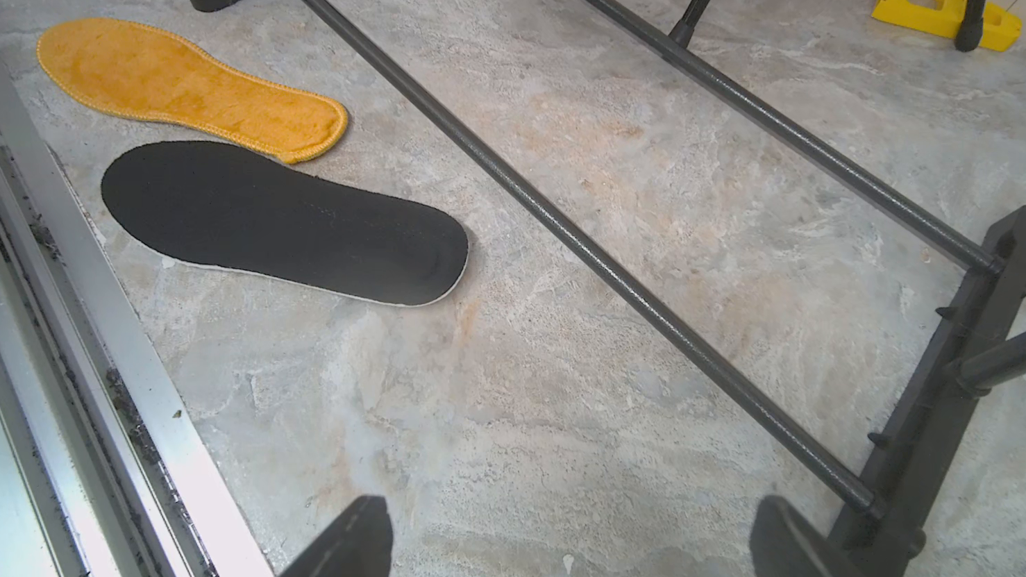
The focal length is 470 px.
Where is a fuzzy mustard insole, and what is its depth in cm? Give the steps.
Pixel: (130, 69)
Edges: (37, 44), (343, 129)
Span in the image = √((343 - 37)² + (129 - 44)²) = 318 px
True span ≈ 24.3 cm
Distance = focal length · true span / span in the image = 470 · 24.3 / 318 = 35.9 cm
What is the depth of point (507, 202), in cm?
32.1
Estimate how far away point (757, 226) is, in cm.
32.9
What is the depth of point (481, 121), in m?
0.353
